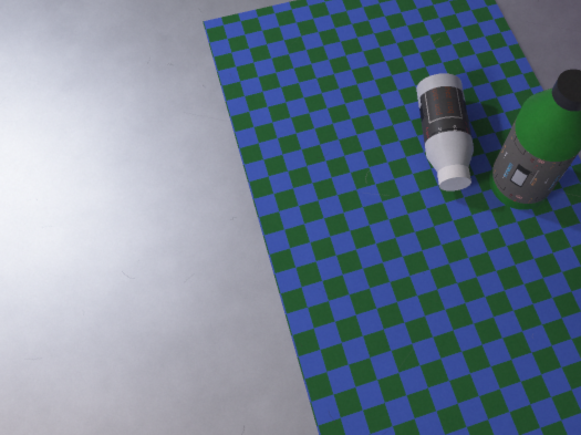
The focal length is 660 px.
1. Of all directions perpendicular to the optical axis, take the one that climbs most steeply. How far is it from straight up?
67 degrees.
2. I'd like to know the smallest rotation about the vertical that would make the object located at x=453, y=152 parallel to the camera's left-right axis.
88 degrees.
